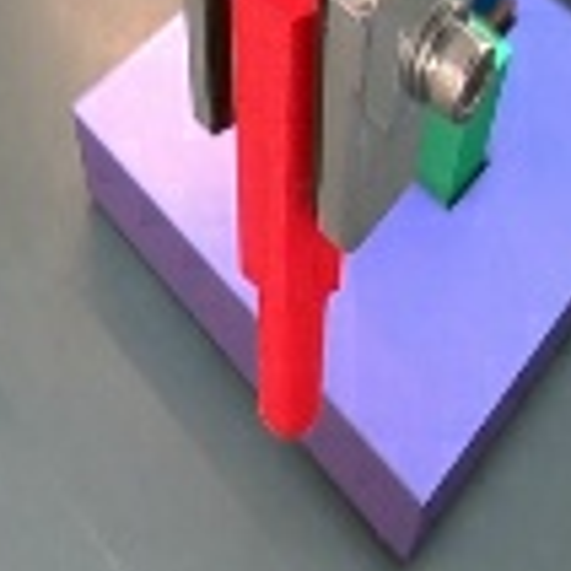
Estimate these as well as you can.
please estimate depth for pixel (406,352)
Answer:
Pixel (406,352) sits about 372 millimetres away.
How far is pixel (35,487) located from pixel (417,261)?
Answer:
That's roughly 198 millimetres.
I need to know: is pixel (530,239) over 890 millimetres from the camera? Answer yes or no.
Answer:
No.
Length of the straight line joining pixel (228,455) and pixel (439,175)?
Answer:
Estimated: 142 millimetres.
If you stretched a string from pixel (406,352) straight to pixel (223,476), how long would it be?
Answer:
I'd say 100 millimetres.
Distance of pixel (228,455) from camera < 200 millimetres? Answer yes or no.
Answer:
No.
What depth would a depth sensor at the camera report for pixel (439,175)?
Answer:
Pixel (439,175) sits about 401 millimetres away.
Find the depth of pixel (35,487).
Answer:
Approximately 395 millimetres.
